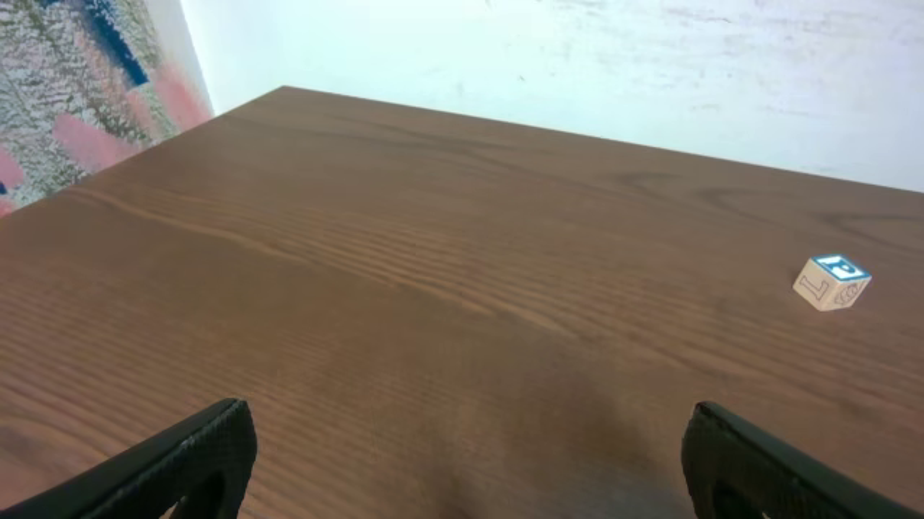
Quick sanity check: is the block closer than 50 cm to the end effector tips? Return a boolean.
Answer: true
